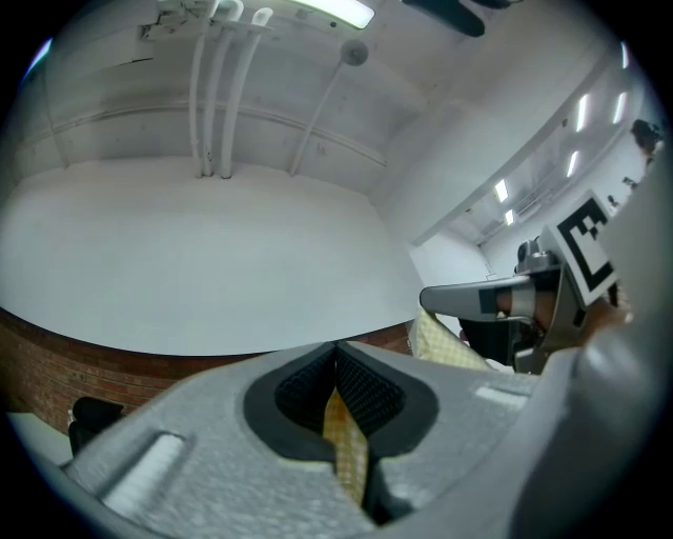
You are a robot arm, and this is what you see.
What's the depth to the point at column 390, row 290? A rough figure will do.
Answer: approximately 137 cm
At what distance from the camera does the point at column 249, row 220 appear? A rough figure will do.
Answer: approximately 103 cm
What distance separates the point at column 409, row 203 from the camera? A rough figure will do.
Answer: approximately 150 cm
